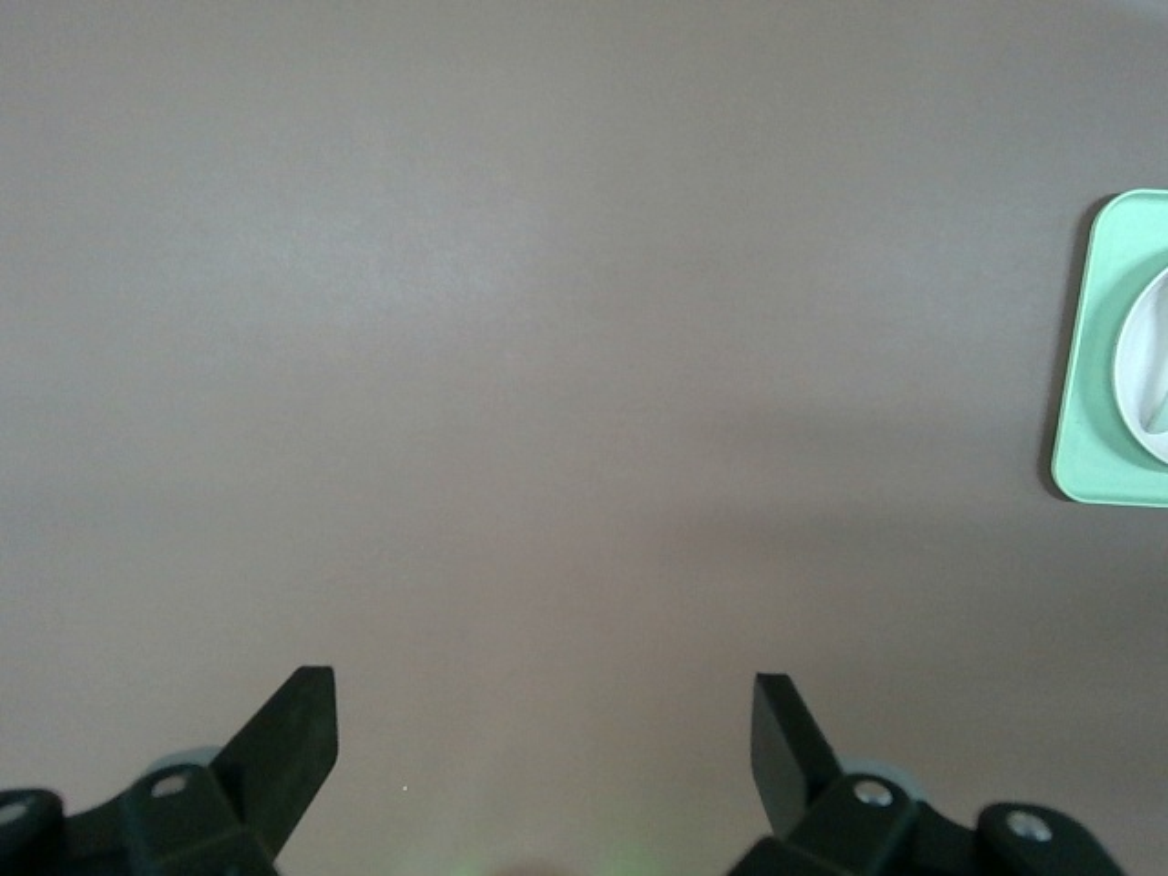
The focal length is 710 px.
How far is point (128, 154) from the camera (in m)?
0.599
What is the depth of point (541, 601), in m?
0.655
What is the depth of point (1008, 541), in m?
0.637
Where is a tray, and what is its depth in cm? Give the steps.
Pixel: (1101, 466)
Endpoints: (1109, 201), (1109, 502)
Size in the image = 502 - 201 = 301 px
Real size ≈ 25.9 cm
Distance = focal length * real size / size in the image = 710 * 25.9 / 301 = 61.1 cm
